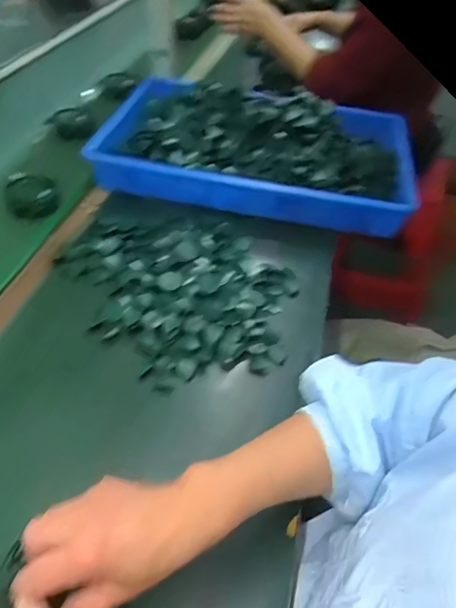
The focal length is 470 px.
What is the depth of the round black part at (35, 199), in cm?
80.1
